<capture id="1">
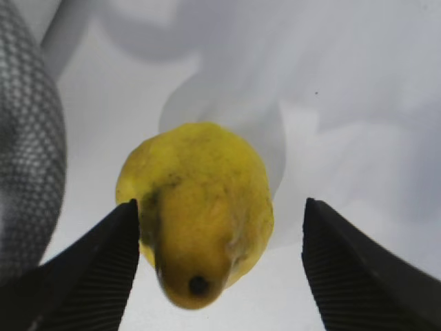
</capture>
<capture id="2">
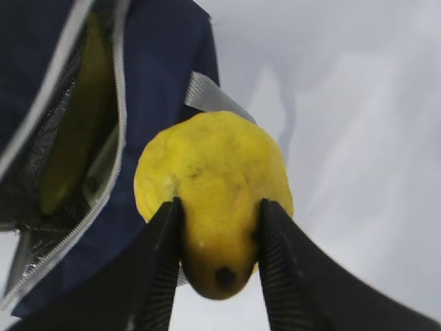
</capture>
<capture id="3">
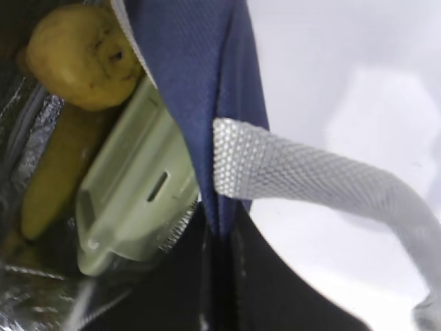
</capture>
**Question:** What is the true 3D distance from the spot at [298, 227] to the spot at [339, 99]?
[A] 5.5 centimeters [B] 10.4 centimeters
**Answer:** [B]

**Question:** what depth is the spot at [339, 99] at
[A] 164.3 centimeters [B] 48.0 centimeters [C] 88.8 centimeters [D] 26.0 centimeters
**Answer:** [D]

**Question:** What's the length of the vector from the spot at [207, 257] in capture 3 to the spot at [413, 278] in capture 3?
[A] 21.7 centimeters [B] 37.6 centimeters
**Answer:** [A]

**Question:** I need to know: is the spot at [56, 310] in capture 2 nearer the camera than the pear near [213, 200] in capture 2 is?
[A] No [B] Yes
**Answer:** [B]

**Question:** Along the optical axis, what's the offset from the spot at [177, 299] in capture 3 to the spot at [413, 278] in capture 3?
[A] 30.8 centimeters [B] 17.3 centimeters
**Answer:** [B]

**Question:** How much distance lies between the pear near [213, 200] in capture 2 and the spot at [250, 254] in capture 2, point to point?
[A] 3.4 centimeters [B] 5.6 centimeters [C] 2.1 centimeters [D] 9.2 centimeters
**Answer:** [C]

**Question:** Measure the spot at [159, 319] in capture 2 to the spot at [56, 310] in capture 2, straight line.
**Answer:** 2.7 centimeters

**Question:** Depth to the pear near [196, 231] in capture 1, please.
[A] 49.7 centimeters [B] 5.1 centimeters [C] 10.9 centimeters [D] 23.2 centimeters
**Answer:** [C]

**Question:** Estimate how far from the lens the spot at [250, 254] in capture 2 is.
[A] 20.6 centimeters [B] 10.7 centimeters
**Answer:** [B]

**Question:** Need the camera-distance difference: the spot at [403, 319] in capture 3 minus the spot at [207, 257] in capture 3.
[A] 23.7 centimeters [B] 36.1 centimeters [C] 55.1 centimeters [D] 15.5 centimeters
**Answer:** [D]

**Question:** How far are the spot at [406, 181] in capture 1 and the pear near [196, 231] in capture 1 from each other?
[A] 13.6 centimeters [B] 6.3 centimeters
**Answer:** [A]

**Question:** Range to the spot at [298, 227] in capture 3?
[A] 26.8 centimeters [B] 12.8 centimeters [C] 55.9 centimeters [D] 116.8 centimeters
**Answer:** [A]

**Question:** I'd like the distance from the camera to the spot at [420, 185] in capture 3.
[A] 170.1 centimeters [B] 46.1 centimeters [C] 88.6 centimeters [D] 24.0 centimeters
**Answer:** [D]

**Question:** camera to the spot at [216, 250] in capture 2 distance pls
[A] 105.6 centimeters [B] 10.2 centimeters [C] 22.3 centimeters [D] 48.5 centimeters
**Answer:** [B]

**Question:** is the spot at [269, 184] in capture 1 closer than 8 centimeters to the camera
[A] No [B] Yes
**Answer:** [A]

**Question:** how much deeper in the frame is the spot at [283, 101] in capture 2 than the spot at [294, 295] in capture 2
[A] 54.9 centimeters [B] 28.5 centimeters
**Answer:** [B]

